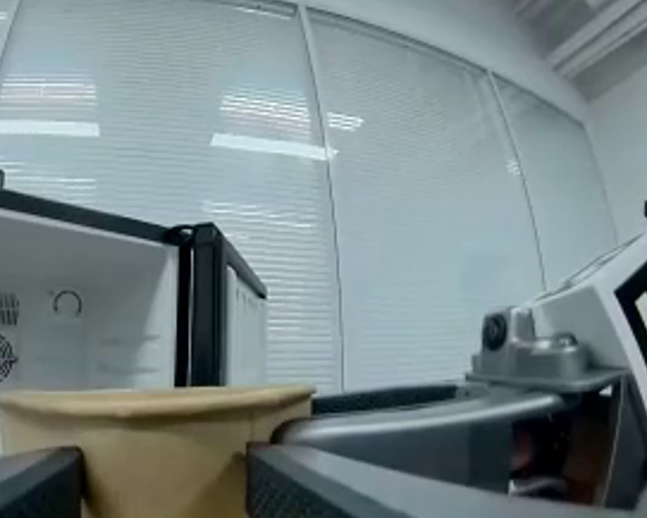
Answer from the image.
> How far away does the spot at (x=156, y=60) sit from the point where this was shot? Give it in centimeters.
101.1 centimeters
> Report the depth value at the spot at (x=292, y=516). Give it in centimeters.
9.4 centimeters
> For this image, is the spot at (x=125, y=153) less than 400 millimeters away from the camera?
no
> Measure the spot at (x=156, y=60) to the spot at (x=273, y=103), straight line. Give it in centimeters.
41.3 centimeters
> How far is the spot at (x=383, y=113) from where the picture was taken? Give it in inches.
55.8 inches
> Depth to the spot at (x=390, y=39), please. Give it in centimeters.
160.6 centimeters
